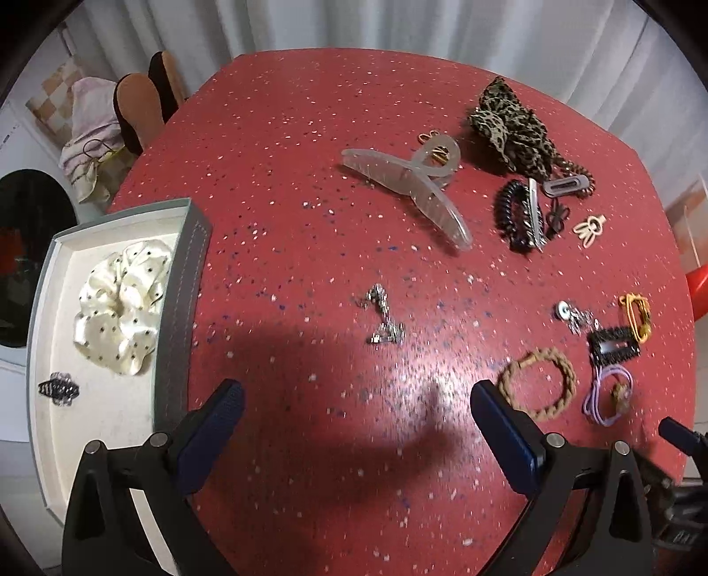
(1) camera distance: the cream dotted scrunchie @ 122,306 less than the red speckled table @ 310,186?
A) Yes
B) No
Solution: A)
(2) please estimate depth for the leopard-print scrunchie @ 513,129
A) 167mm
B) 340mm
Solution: A)
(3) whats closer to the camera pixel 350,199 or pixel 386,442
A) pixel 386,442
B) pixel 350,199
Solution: A)
